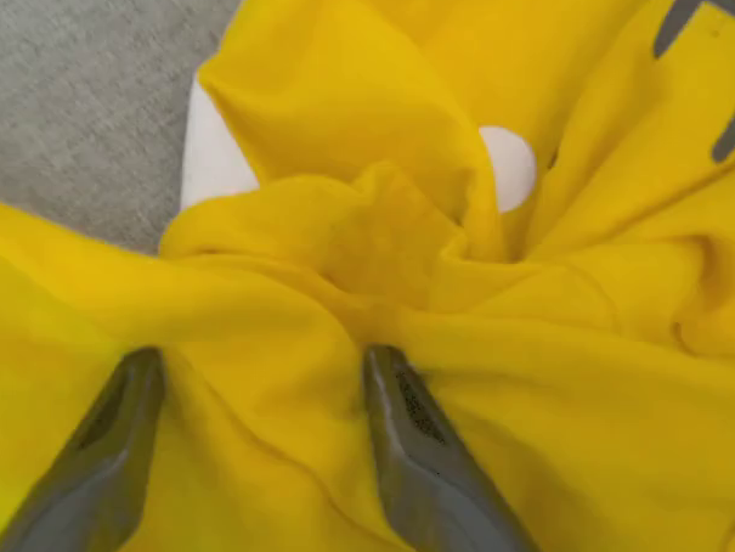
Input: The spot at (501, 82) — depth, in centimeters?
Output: 11.8 centimeters.
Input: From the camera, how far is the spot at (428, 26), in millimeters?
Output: 118 millimeters.
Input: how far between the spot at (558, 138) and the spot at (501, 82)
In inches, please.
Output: 0.6 inches.
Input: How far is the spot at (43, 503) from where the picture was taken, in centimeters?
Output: 6.5 centimeters.
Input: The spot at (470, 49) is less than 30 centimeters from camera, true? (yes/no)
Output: Yes.
